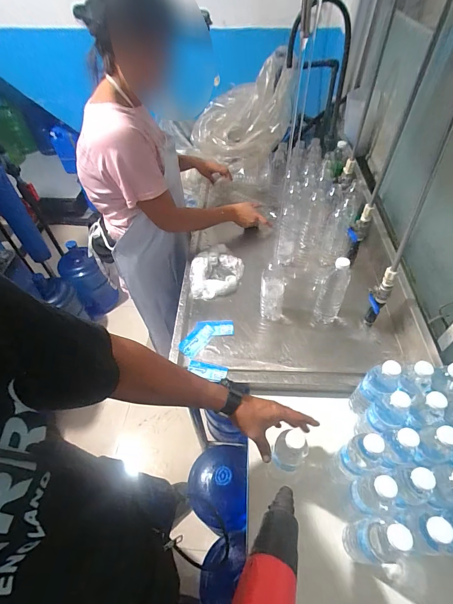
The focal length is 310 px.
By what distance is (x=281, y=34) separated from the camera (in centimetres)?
133.2

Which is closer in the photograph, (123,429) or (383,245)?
(383,245)

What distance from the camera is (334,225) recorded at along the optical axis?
101.9cm

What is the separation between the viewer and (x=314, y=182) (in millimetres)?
1026

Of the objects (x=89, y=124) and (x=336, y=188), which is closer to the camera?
(x=89, y=124)

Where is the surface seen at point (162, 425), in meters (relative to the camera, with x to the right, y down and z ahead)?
(-0.332, 0.637, 1.628)

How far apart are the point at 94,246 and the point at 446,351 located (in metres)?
1.127

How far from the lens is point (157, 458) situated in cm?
153.7

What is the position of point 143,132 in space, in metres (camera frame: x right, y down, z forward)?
(-0.226, -0.460, 0.855)

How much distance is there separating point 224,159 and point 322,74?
486 mm

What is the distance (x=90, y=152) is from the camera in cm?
85.8

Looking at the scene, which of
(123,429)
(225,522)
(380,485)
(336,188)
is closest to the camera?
(380,485)

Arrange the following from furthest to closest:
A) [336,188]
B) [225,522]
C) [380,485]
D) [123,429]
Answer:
[123,429]
[225,522]
[336,188]
[380,485]

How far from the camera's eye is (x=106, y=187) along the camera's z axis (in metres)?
0.934

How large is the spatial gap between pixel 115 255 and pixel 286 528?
3.188 ft

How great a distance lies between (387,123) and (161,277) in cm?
105.7

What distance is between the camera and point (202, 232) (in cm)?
116.0

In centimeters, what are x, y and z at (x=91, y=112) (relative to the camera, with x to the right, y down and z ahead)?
(-35.6, -49.8, 82.7)

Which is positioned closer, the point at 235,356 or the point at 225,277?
the point at 235,356

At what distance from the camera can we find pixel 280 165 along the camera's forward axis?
113.0 cm

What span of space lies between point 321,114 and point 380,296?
1020mm

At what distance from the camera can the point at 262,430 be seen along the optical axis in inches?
23.34

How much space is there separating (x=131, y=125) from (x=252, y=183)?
2.155 feet
